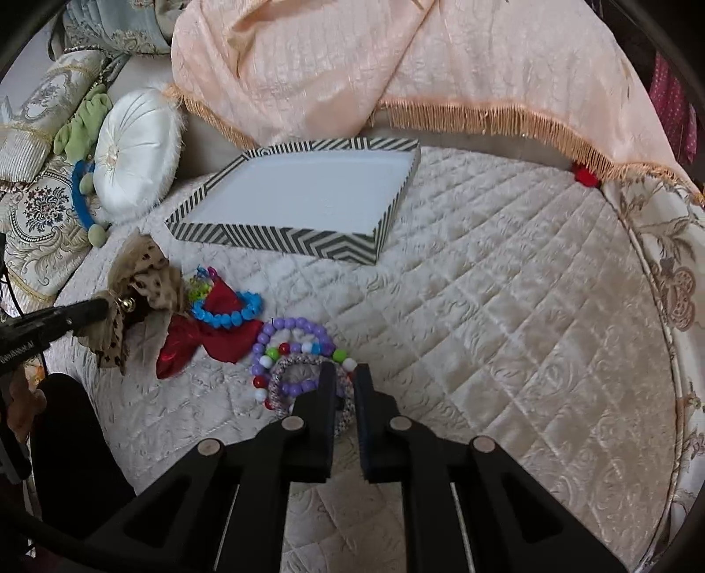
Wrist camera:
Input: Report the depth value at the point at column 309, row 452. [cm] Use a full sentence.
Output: The point at column 309, row 452 appears at a camera distance of 7.1 cm.
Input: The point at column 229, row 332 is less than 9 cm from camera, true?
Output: no
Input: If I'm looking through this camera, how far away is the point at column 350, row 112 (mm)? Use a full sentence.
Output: The point at column 350, row 112 has a depth from the camera of 361 mm.
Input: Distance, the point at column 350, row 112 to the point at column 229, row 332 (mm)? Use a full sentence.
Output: The point at column 350, row 112 and the point at column 229, row 332 are 382 mm apart.
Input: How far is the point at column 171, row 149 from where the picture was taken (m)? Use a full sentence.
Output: In camera coordinates, the point at column 171, row 149 has a depth of 0.441 m.
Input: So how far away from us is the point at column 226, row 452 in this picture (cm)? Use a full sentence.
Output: The depth of the point at column 226, row 452 is 6.8 cm.
